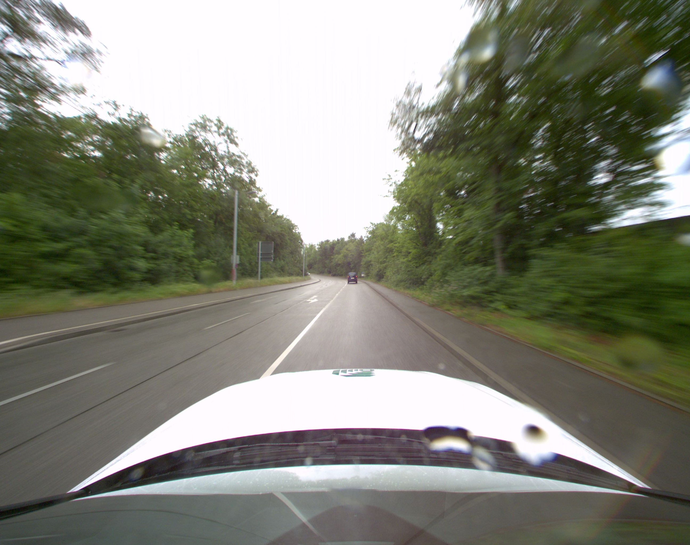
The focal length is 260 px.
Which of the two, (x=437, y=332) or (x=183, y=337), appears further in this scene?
(x=183, y=337)

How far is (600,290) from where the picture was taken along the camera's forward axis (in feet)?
16.4

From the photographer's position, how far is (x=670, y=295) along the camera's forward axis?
14.9ft

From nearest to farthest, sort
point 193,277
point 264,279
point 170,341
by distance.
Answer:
point 170,341 < point 193,277 < point 264,279

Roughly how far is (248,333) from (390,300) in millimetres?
8143

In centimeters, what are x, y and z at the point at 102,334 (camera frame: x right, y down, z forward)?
(-637, 162, 665)

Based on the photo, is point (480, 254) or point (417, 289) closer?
point (480, 254)

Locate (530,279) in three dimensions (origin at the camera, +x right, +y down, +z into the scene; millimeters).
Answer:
(5453, 238, 7769)

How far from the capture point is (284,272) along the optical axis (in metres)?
47.5

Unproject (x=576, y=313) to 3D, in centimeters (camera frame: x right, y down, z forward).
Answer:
(515, 96, 587)

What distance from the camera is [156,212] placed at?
65.7 ft

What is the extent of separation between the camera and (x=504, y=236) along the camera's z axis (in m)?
8.91

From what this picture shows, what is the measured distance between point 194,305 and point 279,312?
4574mm

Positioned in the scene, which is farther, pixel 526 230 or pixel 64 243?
pixel 64 243

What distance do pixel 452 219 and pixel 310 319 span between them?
30.3 ft

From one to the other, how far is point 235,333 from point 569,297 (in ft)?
25.9

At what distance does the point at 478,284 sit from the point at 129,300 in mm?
15353

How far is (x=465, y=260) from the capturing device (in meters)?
15.1

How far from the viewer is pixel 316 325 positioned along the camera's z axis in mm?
7573

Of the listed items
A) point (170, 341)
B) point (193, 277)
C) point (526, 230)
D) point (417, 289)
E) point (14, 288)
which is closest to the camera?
point (170, 341)

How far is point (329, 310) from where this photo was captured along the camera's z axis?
35.2 ft

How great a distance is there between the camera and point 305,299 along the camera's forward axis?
632 inches

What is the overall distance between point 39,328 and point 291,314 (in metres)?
6.62
